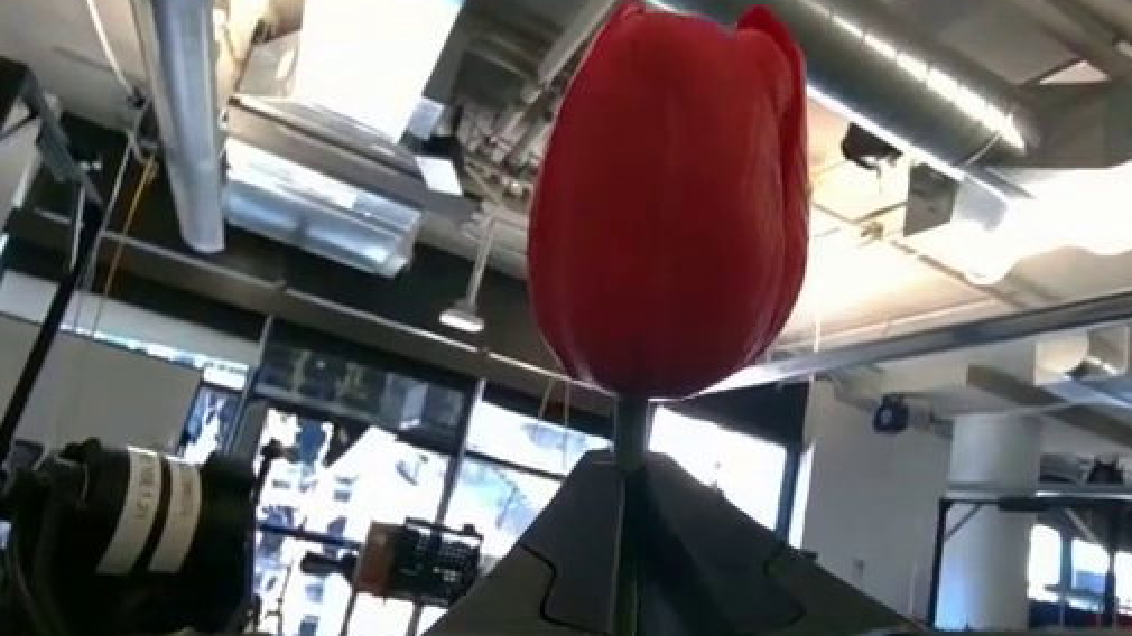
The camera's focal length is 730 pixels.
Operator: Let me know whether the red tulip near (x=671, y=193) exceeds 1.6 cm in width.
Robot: Yes.
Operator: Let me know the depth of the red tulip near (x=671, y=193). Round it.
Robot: That's 9 cm.
